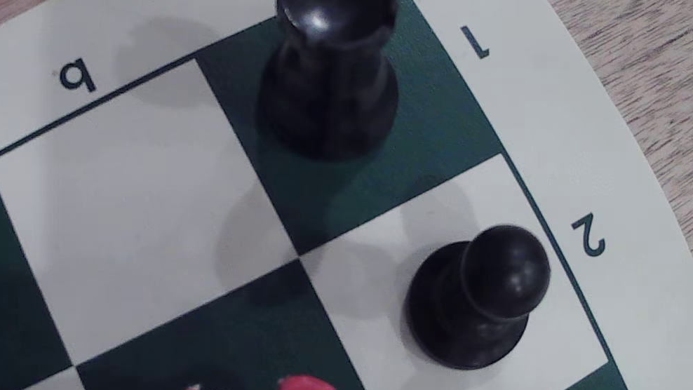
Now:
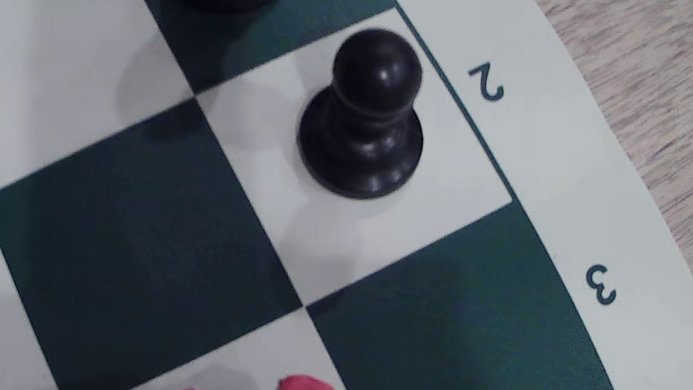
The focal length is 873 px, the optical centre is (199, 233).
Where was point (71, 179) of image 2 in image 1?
[171, 347]
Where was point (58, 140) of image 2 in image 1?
[155, 303]
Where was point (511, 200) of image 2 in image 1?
[607, 360]
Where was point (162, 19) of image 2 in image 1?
[260, 167]
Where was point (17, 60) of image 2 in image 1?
[104, 210]
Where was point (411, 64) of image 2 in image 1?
[541, 265]
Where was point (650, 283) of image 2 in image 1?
out of view
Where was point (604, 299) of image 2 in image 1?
out of view
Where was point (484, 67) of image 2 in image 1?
[587, 219]
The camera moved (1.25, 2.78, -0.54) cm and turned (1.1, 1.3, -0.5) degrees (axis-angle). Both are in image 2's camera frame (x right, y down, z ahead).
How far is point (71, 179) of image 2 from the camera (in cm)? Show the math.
Same point in image 1: (171, 347)
Lens distortion: small
With the camera's turn undone = (171, 347) rotated by (-1.1, -1.3, 0.5) degrees = (150, 364)
Shift in y = 364 - 179 = 185 px
Pixels from centre = 364 - 233 = 131 px
Depth = (focal length * move down - pixels from centre * move ahead) / shift = (873 * 2.78 - 131 * (-0.54)) / 185 = (2426.94 - (-70.74)) / 185 = 2497.68 / 185 = 13.5 cm
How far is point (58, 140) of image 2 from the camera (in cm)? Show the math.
Same point in image 1: (155, 303)
Lens distortion: small
With the camera's turn undone = (155, 303) rotated by (-1.1, -1.3, 0.5) degrees = (134, 320)
Shift in y = 320 - 140 = 180 px
Pixels from centre = 320 - 233 = 87 px
Depth = (focal length * move down - pixels from centre * move ahead) / shift = (873 * 2.78 - 87 * (-0.54)) / 180 = (2426.94 - (-46.98)) / 180 = 2473.92 / 180 = 13.7 cm
